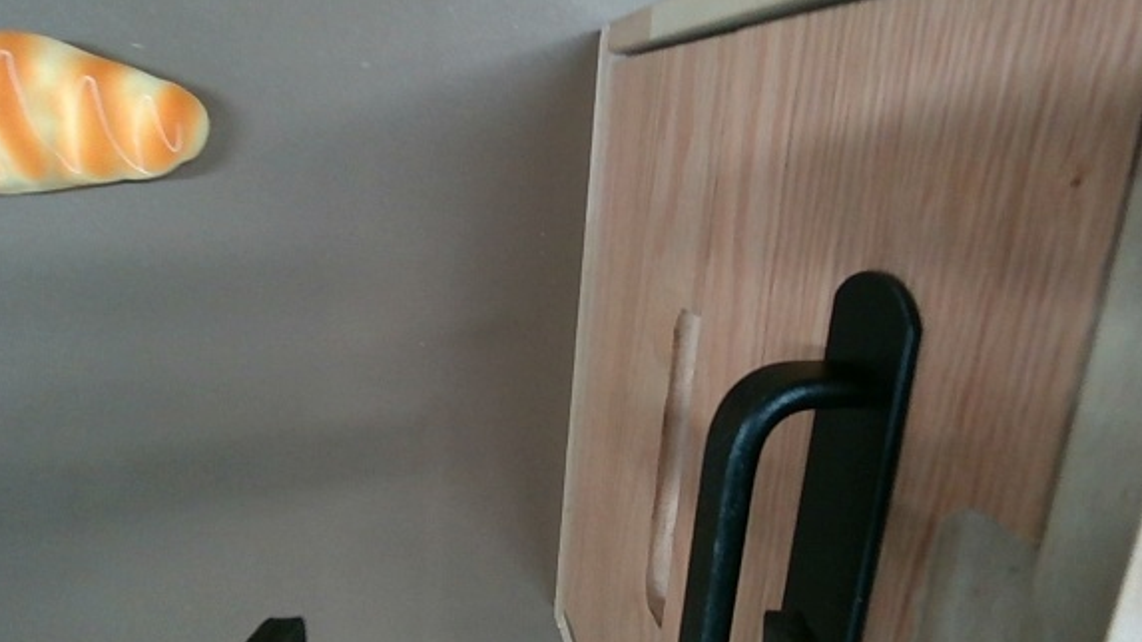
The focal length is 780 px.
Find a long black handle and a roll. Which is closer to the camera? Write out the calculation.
Long black handle: at (714, 571), depth ≈ 17.9 cm
Roll: at (64, 112), depth ≈ 31.0 cm
Depths: 17.9 < 31.0
Closer to the camera: long black handle
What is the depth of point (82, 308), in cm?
36.1
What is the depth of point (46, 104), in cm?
30.7
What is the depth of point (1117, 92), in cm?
10.9
